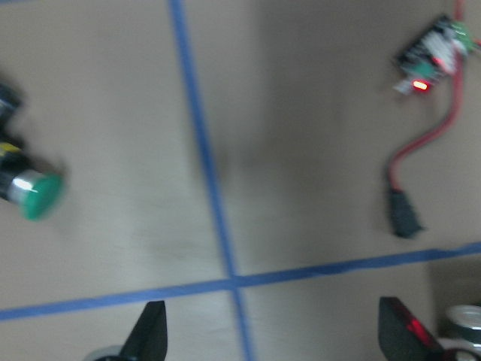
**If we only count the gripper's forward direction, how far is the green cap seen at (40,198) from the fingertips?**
10.0 cm more.

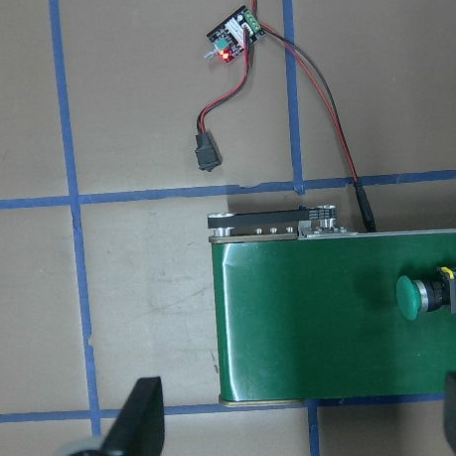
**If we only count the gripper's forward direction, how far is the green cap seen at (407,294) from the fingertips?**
23.7 cm more.

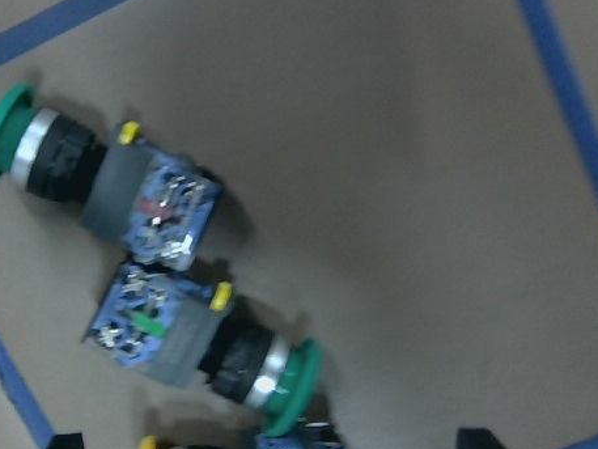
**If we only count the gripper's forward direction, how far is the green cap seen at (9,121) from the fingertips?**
4.4 cm more.

